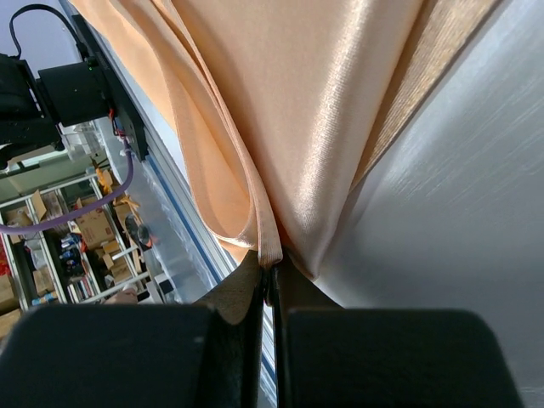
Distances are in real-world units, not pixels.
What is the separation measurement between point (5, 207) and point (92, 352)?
4593 millimetres

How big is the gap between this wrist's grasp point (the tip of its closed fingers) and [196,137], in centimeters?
6.0

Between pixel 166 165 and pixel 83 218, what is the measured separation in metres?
3.829

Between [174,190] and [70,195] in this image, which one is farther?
[70,195]

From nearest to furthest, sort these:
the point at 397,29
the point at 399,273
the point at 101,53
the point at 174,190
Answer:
the point at 397,29, the point at 399,273, the point at 174,190, the point at 101,53

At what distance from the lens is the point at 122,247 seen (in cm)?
351.3

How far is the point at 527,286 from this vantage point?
0.065 m

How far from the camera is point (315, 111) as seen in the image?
0.091 meters

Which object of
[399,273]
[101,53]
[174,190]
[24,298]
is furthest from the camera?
[24,298]

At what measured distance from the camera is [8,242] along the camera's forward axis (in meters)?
3.365

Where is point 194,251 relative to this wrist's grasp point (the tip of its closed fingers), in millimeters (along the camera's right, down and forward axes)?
(-78, 31, 193)

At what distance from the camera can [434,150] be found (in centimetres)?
7.0

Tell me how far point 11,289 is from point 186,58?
4.054m

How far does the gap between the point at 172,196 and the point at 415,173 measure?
30.0 centimetres

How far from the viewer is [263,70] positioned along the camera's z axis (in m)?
0.109

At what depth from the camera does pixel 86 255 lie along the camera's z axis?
3.490 meters

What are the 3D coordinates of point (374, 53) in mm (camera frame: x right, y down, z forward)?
(21, -32, 70)

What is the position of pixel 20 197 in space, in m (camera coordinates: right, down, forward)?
(-2.927, -0.070, 3.816)

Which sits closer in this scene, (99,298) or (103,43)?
(103,43)

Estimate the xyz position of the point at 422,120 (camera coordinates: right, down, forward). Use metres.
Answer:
(0.032, -0.018, 0.070)

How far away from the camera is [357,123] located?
0.083 meters

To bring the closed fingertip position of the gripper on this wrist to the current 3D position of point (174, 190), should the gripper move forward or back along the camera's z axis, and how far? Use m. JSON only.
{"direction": "forward", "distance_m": 0.180}

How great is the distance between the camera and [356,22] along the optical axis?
6.8cm

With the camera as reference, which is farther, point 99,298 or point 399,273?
point 99,298

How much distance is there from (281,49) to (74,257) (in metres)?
4.032

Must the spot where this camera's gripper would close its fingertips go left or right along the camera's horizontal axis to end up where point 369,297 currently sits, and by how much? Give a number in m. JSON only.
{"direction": "right", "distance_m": 0.036}

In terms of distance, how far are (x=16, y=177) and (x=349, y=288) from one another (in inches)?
191.42
